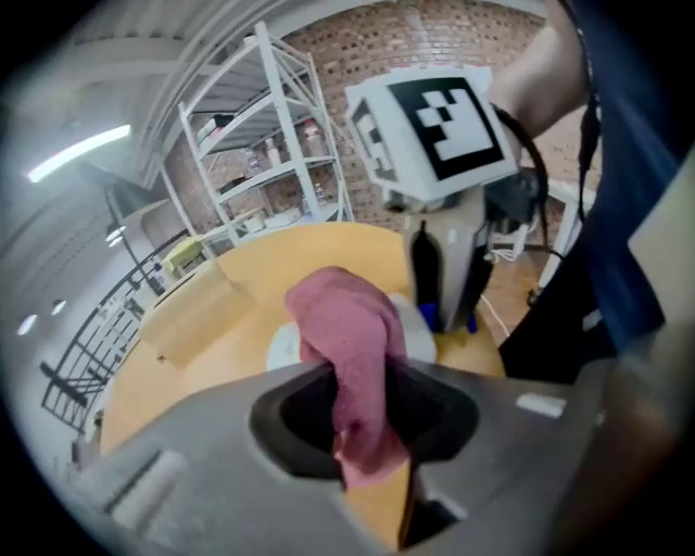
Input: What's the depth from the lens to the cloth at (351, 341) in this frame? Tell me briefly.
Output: Depth: 8.9cm.
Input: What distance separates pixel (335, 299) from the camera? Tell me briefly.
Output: Maybe 10.4cm.
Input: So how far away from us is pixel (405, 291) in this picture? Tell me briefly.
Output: Close to 23.3cm.
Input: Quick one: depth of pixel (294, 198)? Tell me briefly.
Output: Roughly 156.1cm from the viewpoint.
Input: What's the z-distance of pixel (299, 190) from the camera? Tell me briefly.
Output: Around 149.6cm.
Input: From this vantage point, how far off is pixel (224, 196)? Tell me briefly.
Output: Estimated at 100.4cm.
